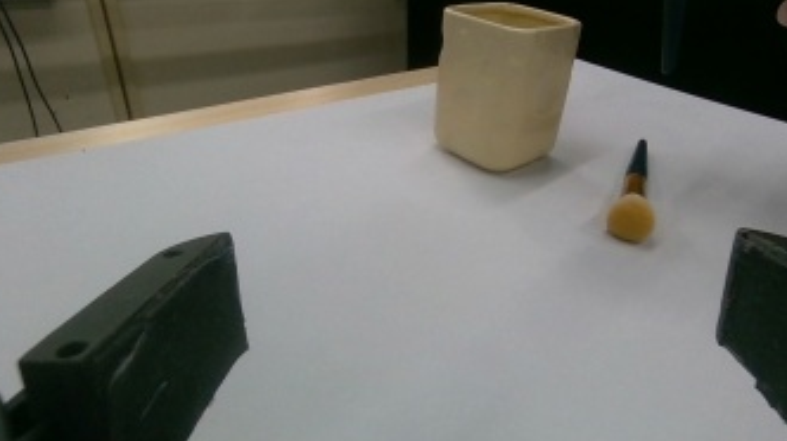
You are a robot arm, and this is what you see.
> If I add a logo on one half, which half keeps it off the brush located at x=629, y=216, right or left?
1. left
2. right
1
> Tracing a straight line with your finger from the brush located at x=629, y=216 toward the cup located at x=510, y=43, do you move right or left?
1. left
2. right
1
